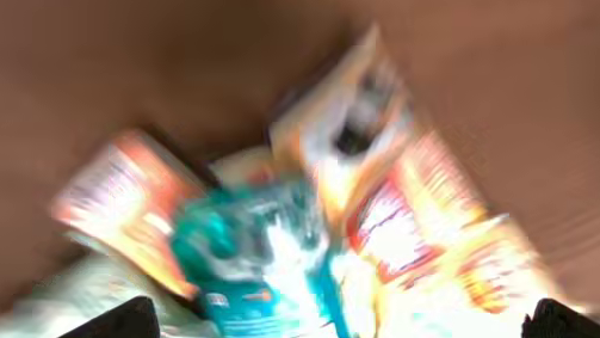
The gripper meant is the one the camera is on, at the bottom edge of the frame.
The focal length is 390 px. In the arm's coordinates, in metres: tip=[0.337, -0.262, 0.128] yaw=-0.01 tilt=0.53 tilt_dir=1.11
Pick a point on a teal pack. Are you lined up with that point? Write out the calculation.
Teal pack: at (254, 250)
Spot straight below the gripper: (294, 264)
Offset right in the picture ≈ -0.017 m
Offset up in the picture ≈ 0.007 m
Picture right, in the arm's axes = (cos(yaw), sin(yaw)) = (cos(-0.01), sin(-0.01)) = (1.000, -0.010)
Picture up, in the arm's axes = (-sin(yaw), cos(yaw)) = (0.010, 1.000)
Move = offset right × picture right + offset up × picture up = -0.017 × (1.000, -0.010) + 0.007 × (0.010, 1.000) = (-0.017, 0.007) m
New position = tip + move = (0.337, -0.262) + (-0.017, 0.007) = (0.320, -0.255) m
Length of the move = √((-0.017)² + 0.007²) = 0.018 m
Lined up (within 0.02 m)? 0.018 < 0.02, so yes
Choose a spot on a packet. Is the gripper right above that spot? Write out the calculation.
Packet: at (118, 201)
Spot straight below the gripper: (294, 264)
Offset right in the picture ≈ -0.074 m
Offset up in the picture ≈ 0.027 m
Picture right, in the arm's axes = (cos(yaw), sin(yaw)) = (cos(-0.01), sin(-0.01)) = (1.000, -0.010)
Picture up, in the arm's axes = (-sin(yaw), cos(yaw)) = (0.010, 1.000)
Move = offset right × picture right + offset up × picture up = -0.074 × (1.000, -0.010) + 0.027 × (0.010, 1.000) = (-0.074, 0.028) m
New position = tip + move = (0.337, -0.262) + (-0.074, 0.028) = (0.263, -0.234) m
Length of the move = √((-0.074)² + 0.028²) = 0.079 m
Lined up (within 0.02 m)? 0.079 ≥ 0.02, so no
